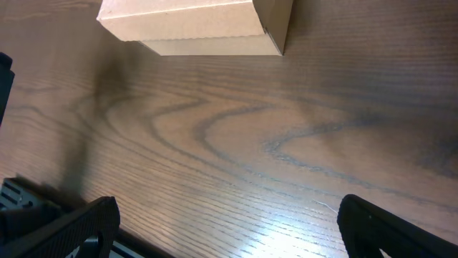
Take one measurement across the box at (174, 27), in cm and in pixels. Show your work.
True size ≈ 21.4 cm
Endpoints: (105, 27), (287, 27)
Size in pixels = 287 − 105 = 182 px
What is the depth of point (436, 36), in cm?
20.5
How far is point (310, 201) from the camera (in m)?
0.229
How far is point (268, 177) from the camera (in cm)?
25.2
